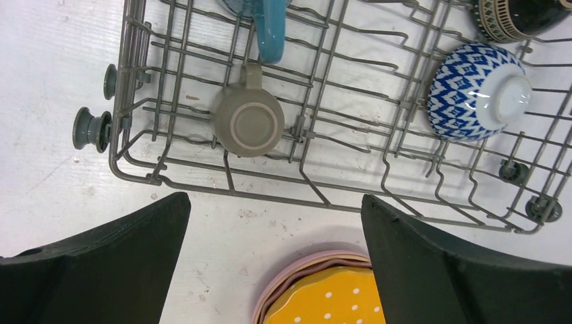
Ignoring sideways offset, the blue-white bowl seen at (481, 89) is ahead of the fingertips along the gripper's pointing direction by 16.8 centimeters.
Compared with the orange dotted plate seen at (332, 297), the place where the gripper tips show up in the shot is higher.
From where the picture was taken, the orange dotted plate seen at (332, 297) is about 34.6 centimeters away.
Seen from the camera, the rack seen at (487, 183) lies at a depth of 42.0 centimeters.
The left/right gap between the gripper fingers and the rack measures 29.8 centimeters to the right.
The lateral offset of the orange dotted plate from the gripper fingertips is 6.3 centimeters to the right.
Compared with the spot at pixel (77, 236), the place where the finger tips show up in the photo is higher.
